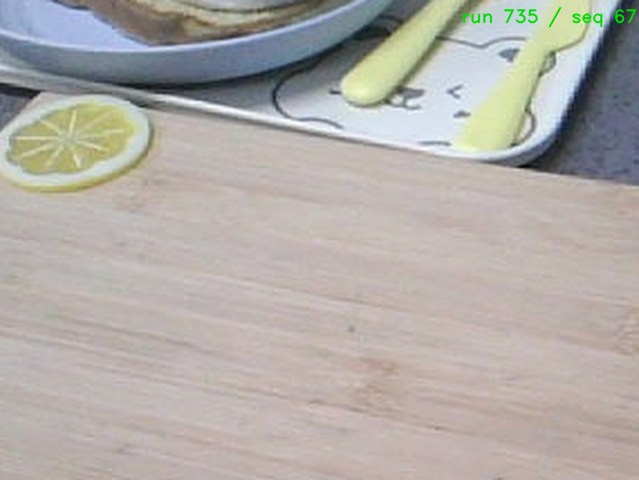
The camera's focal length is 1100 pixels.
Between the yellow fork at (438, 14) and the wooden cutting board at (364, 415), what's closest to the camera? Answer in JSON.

{"estimate": "wooden cutting board"}

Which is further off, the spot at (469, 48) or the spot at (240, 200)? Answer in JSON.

{"estimate": "spot at (469, 48)"}

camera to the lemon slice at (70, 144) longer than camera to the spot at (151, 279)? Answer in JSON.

{"estimate": true}

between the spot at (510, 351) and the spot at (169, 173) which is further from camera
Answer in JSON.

{"estimate": "spot at (169, 173)"}

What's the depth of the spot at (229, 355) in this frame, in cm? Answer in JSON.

{"estimate_cm": 34.9}

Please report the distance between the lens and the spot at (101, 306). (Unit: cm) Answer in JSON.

{"estimate_cm": 37.4}

